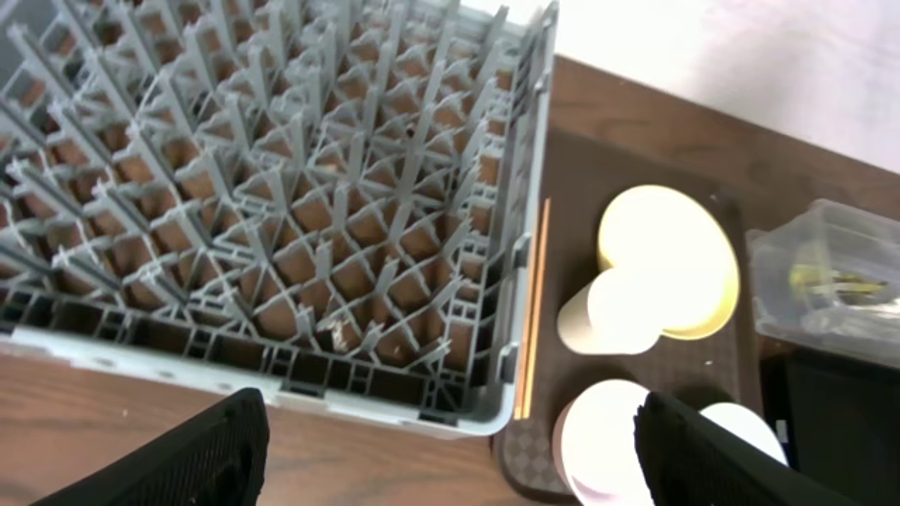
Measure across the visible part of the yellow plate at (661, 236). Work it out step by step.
Physical span: about 18.6 cm
Edge pixels: (616, 197), (727, 318)
Span in pixels = sqrt((727 - 616)^2 + (318 - 197)^2) = 164 px
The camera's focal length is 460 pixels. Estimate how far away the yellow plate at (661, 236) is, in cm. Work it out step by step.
Depth = focal length * physical span / span in pixels = 460 * 18.6 / 164 = 52.2 cm
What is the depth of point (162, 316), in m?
0.369
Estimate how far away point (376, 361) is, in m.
0.402
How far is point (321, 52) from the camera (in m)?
0.492
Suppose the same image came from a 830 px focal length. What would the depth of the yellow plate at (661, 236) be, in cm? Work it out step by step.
Depth = focal length * physical span / span in pixels = 830 * 18.6 / 164 = 94.1 cm
